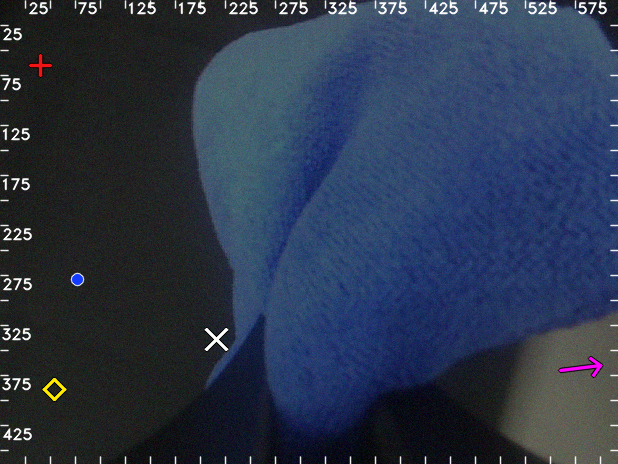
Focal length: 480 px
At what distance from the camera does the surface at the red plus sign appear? Roughly 0.468 metres from the viewpoint.
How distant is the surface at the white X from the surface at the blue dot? I get 0.132 metres.
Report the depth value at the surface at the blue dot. Looks like 0.416 metres.
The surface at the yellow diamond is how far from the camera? Close to 0.396 metres.
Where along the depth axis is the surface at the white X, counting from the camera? Roughly 0.399 metres.
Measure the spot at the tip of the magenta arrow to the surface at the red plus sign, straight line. The distance is about 0.561 metres.
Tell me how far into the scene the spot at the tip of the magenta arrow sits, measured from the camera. Looks like 0.387 metres.
